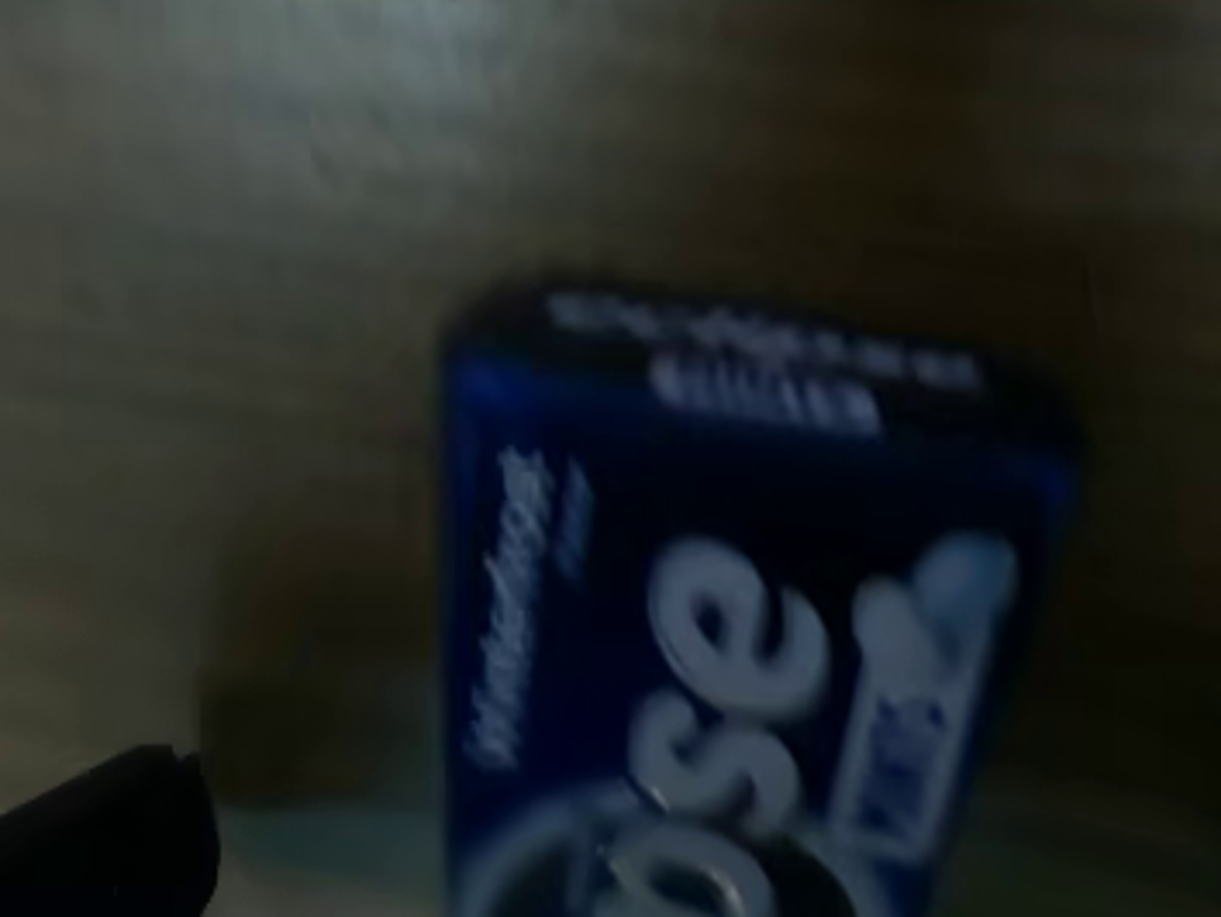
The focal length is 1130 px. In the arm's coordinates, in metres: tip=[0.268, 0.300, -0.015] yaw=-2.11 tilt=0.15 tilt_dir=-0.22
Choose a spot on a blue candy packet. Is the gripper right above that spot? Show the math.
Blue candy packet: pixel (753, 694)
Going straight down, the gripper lands at: (749, 760)
Offset right in the picture ≈ 0.001 m
Offset up in the picture ≈ 0.022 m
Picture right, in the arm's axes = (cos(yaw), sin(yaw)) = (cos(-2.11), sin(-2.11)) = (-0.513, -0.858)
Picture up, in the arm's axes = (-sin(yaw), cos(yaw)) = (0.858, -0.513)
Move = offset right × picture right + offset up × picture up = 0.001 × (-0.513, -0.858) + 0.022 × (0.858, -0.513) = (0.018, -0.012) m
Target = tip + move = (0.268, 0.300) + (0.018, -0.012) = (0.286, 0.288) m
Length of the move = √(0.018² + (-0.012)²) = 0.022 m
Lined up (within 0.02 m)? 0.022 ≥ 0.02, so no
